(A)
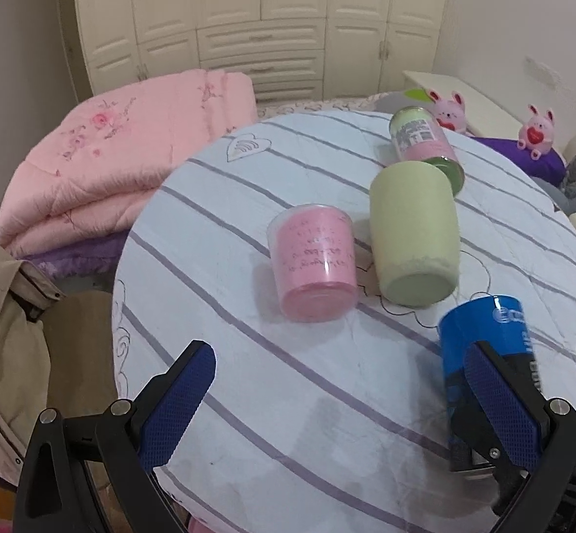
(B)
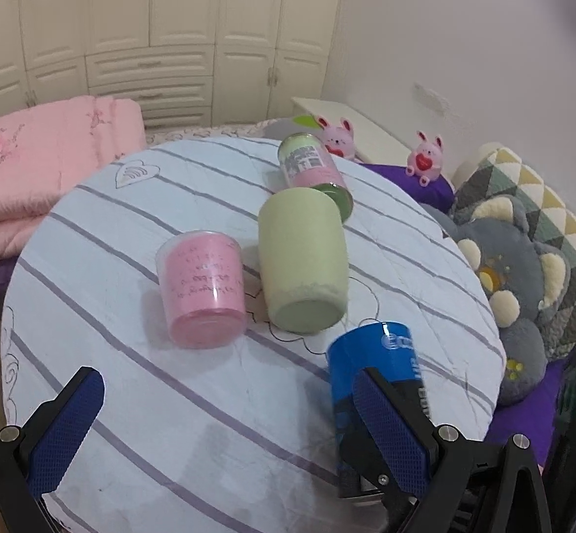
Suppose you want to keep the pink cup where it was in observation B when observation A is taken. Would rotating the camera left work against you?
Yes
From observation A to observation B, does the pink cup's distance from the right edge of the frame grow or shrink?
Grow
